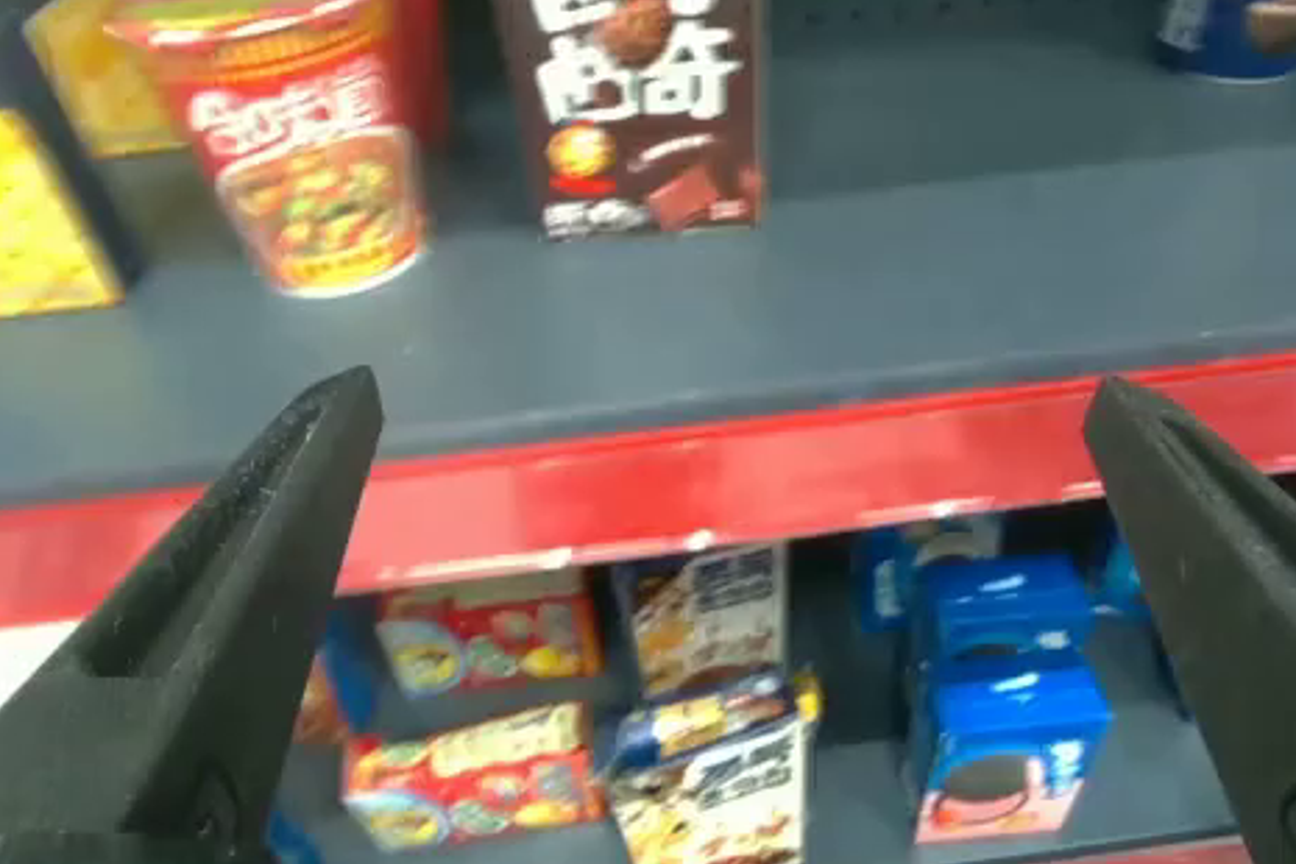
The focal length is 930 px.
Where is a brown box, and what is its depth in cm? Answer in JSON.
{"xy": [625, 15], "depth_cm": 30.7}
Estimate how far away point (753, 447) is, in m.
0.29
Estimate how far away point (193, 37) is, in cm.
27.3
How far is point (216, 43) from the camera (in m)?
0.28
